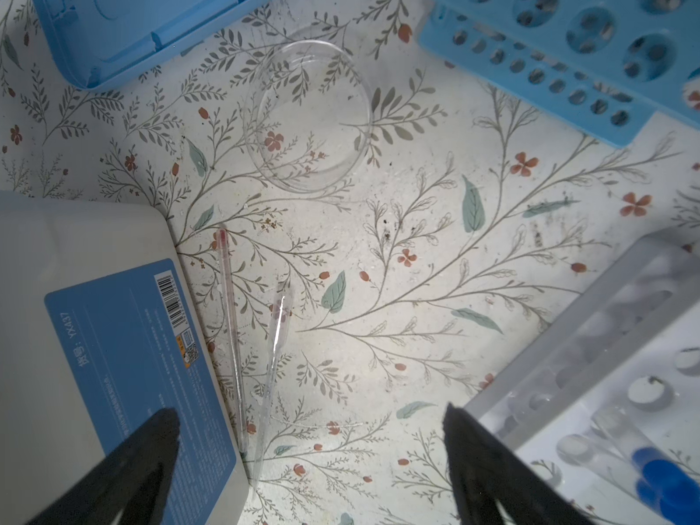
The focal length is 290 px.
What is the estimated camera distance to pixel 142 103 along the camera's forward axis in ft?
0.734

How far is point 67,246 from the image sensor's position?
0.146 metres

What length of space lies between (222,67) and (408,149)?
15.1 centimetres

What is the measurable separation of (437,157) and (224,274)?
7.15 inches

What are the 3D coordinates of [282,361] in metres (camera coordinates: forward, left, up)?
(0.250, 0.060, -0.080)

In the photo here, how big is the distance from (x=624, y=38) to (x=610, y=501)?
0.264m

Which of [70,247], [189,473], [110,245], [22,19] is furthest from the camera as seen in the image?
[22,19]

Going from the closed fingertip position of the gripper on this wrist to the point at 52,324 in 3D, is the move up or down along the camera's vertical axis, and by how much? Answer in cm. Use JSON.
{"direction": "up", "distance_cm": 1.9}

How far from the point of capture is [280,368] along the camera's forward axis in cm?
25.2

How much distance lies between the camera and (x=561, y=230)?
7.91 inches

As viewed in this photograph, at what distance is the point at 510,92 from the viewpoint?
0.182m

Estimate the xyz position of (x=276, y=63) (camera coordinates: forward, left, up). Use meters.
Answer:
(0.204, 0.054, 0.135)

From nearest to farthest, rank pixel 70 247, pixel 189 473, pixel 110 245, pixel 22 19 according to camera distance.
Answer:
pixel 70 247
pixel 110 245
pixel 189 473
pixel 22 19

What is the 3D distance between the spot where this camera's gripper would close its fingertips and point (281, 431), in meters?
0.201

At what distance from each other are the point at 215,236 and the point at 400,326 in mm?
166

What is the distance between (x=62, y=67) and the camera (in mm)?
211

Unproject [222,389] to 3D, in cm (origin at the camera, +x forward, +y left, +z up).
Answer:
(26.6, 12.2, -11.2)

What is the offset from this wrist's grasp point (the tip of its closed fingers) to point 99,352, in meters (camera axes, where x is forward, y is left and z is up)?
(0.058, 0.129, 0.000)

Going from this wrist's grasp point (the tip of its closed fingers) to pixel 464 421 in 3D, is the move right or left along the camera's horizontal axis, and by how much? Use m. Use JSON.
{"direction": "right", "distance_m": 0.046}

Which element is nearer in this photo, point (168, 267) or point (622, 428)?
point (622, 428)

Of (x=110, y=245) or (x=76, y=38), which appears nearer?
(x=110, y=245)

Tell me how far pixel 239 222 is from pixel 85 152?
0.548 ft

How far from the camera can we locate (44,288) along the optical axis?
0.130 meters

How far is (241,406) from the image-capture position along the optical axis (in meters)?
0.260

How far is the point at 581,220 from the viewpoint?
7.80 inches

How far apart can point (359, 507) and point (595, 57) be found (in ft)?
1.060

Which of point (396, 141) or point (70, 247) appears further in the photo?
point (396, 141)
